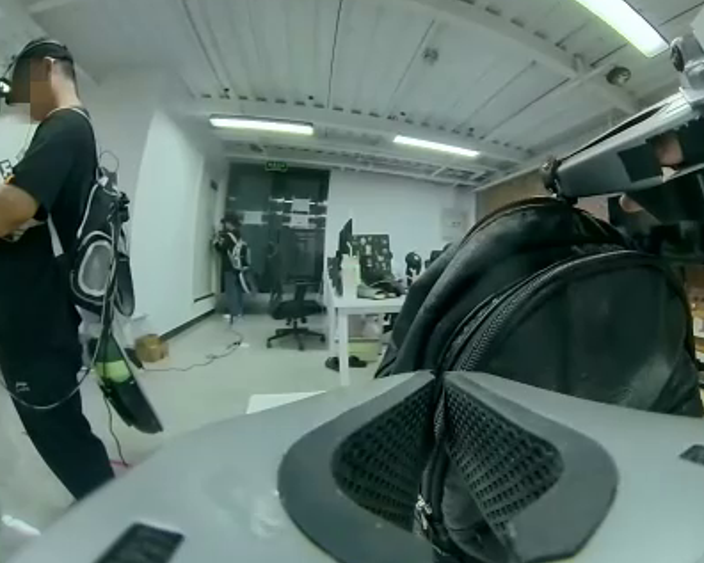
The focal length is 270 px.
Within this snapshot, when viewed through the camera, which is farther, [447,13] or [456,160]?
[456,160]

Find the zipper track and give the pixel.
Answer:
(489, 318)

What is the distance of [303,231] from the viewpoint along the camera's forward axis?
4621 millimetres

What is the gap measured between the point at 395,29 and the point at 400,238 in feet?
10.70

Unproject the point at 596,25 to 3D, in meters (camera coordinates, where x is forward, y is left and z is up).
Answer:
(0.889, -1.661, 1.921)

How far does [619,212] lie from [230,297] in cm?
530.6

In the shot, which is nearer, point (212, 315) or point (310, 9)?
point (310, 9)

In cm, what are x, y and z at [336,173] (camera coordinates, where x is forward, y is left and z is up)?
(435.8, 31.0, 177.8)

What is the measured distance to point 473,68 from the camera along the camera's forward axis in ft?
6.16

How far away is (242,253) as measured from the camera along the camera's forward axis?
14.457 feet

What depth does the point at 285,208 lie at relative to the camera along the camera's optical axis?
4.55 meters

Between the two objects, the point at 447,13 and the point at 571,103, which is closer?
the point at 447,13

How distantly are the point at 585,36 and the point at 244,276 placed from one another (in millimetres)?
5200

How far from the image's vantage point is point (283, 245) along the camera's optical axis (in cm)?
463.4

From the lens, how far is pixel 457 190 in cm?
448.4

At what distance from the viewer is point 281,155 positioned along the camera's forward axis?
4.16m

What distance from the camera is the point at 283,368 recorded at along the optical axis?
2616mm

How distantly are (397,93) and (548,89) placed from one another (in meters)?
1.68
